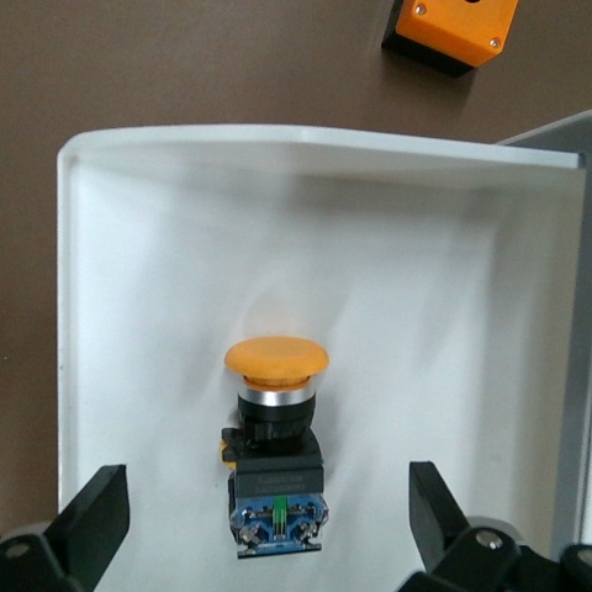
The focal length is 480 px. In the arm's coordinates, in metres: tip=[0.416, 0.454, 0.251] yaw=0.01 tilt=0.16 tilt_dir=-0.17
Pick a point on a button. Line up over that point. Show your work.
Button: pixel (276, 447)
Going straight down, the gripper lands at: (266, 458)
Gap right in the picture ≈ 0.004 m
Gap up in the picture ≈ 0.002 m
Picture right, in the arm's axes = (cos(yaw), sin(yaw)) = (cos(0.01), sin(0.01)) = (1.000, 0.010)
Picture up, in the arm's axes = (-sin(yaw), cos(yaw)) = (-0.010, 1.000)
Move = gap right × picture right + gap up × picture up = 0.004 × (1.000, 0.010) + 0.002 × (-0.010, 1.000) = (0.004, 0.002) m
Target = tip + move = (0.416, 0.454) + (0.004, 0.002) = (0.420, 0.456) m
Length of the move = √(0.004² + 0.002²) = 0.004 m
Lined up to begin with (within 0.02 m)? 0.004 < 0.02, so yes
